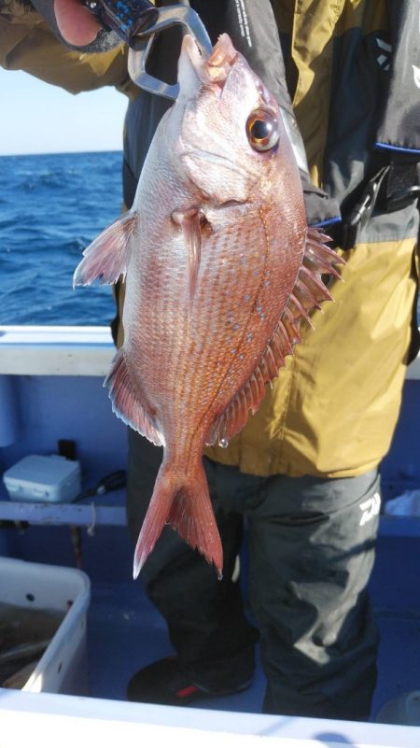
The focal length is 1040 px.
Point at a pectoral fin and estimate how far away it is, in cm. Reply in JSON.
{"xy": [190, 241], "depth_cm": 62.6}
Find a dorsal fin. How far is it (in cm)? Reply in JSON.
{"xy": [282, 335], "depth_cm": 67.5}
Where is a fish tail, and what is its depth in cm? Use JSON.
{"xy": [181, 515], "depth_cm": 72.3}
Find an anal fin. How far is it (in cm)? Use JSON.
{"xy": [130, 402], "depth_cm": 69.0}
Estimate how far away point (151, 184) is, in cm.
62.8
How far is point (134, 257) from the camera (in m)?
0.644
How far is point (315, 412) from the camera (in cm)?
81.2
